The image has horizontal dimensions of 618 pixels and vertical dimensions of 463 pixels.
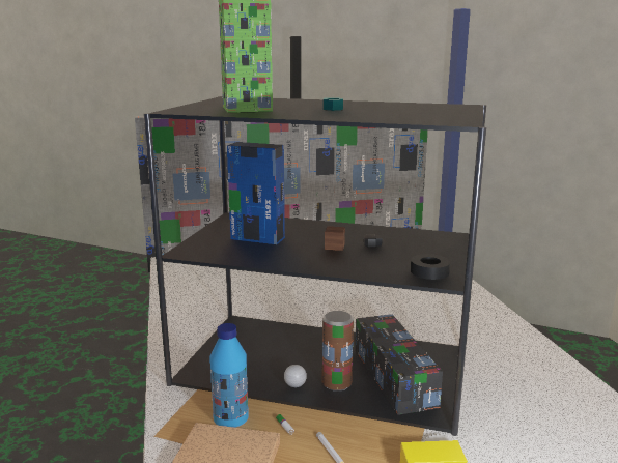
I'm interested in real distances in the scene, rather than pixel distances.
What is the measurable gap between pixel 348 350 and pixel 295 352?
0.586 ft

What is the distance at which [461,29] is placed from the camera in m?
2.481

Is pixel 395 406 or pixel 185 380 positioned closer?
pixel 395 406

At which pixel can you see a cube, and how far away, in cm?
[335,238], 102.2 cm

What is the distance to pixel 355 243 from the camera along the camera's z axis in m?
1.058

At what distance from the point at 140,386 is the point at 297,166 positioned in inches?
55.68

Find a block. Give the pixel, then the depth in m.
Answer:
[432, 458], 0.818 m

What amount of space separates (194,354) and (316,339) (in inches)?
9.73

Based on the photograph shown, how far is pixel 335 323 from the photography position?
0.997 metres

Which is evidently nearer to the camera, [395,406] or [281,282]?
[395,406]

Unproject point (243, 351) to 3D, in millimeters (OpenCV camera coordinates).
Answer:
(-104, 190, 939)

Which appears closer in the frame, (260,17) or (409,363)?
(260,17)

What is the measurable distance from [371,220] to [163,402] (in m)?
0.956

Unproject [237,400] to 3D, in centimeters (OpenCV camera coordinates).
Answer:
(-11.2, 26.8, 94.1)

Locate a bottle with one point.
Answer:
(228, 378)

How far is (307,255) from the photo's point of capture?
1.004 metres

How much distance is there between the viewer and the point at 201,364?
3.691 ft

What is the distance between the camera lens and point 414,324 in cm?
129.1

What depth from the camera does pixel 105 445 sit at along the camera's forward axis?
220.7 cm

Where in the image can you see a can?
(337,350)

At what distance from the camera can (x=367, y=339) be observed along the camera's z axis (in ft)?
3.580
